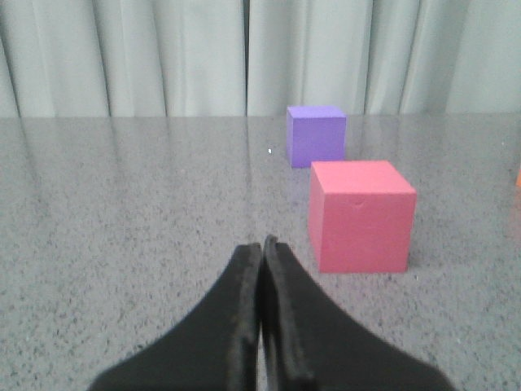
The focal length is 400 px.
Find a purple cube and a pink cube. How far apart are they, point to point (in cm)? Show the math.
Purple cube: at (315, 138), depth ≈ 45.4 cm
Pink cube: at (362, 203), depth ≈ 25.4 cm
Offset in the image plane ≈ 6.1 cm
Depth offset = 45.4 - 25.4 = 20.0 cm
Straight-line distance = sqrt(offset in the image plane^2 + depth offset^2) = sqrt(6.1^2 + 20.0^2) = 20.9 cm
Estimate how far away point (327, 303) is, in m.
0.083
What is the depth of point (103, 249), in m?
0.304
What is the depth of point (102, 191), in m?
0.408
